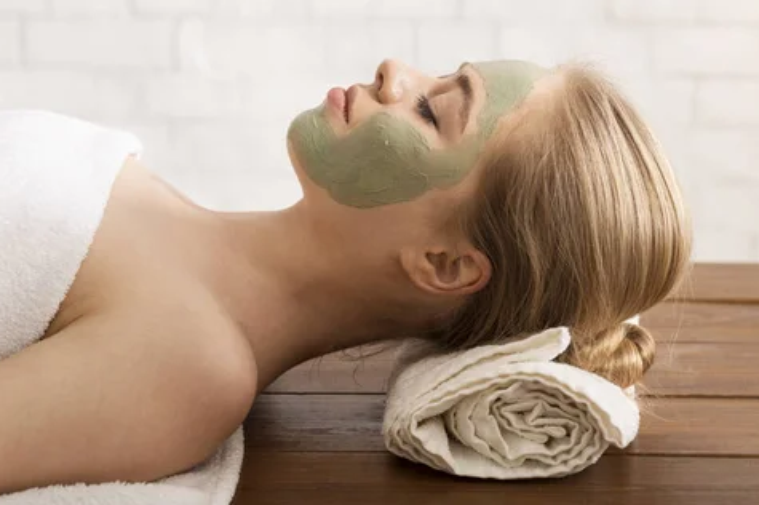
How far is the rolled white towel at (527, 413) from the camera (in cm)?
144.2
